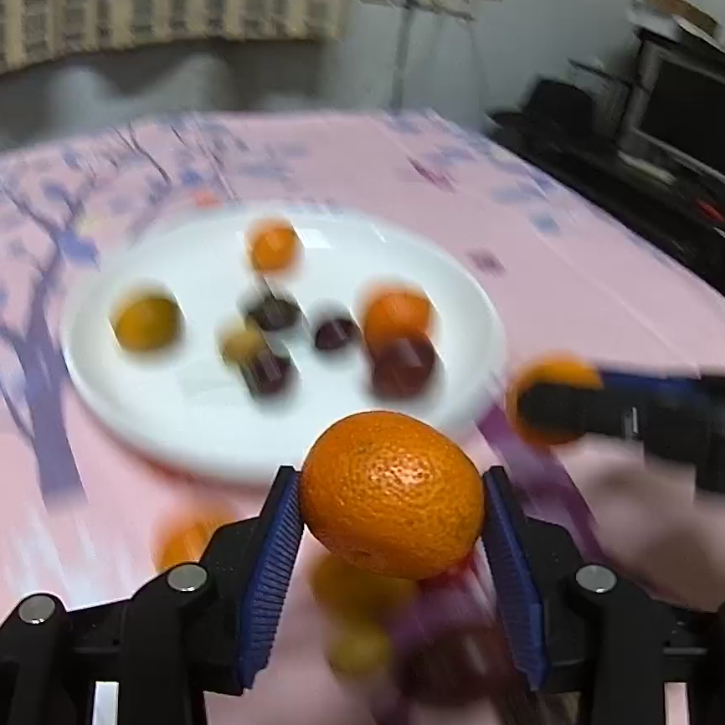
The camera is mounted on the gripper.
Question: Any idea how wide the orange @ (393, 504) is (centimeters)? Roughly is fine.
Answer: 4 cm

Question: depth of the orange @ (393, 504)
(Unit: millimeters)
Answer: 100 mm

